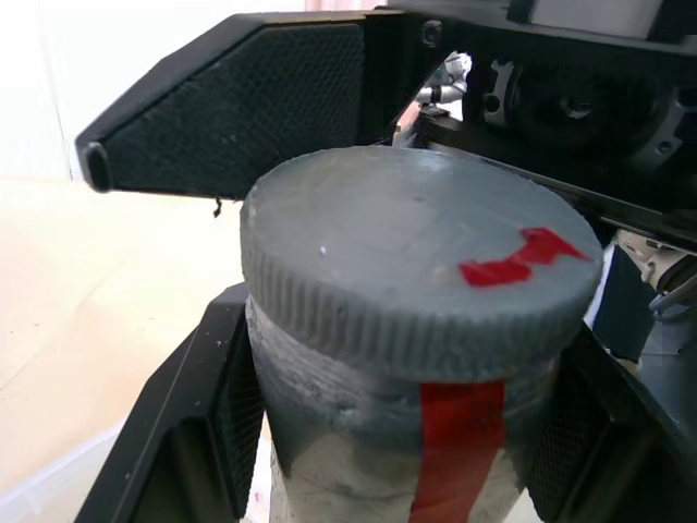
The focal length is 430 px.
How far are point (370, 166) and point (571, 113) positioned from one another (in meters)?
0.06

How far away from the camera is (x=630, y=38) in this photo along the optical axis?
7.3 centimetres

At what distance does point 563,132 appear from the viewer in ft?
0.31

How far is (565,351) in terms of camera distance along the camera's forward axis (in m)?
0.07

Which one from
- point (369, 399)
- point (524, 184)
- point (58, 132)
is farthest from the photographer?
point (58, 132)

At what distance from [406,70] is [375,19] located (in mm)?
20

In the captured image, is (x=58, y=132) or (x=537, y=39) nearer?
(x=537, y=39)

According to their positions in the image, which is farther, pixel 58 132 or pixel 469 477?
pixel 58 132

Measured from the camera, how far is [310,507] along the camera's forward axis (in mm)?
69

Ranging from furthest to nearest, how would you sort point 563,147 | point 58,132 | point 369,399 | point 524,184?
point 58,132 > point 563,147 > point 524,184 > point 369,399

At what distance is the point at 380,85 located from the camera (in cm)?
9.1

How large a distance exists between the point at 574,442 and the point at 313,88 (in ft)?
0.23

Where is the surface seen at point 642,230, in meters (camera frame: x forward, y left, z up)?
(0.094, -0.065, 0.007)

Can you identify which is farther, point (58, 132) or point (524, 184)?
point (58, 132)

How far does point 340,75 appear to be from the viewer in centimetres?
7.7

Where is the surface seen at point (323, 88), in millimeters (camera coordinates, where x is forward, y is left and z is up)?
(74, 4, 30)

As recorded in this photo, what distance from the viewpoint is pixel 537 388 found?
60mm

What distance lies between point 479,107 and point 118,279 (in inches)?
14.58

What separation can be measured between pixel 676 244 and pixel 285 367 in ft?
0.28

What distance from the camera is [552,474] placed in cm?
6.8

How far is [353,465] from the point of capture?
6.0 centimetres

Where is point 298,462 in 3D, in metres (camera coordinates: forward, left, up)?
(0.066, 0.008, -0.031)

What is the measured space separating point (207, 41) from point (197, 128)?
0.01m
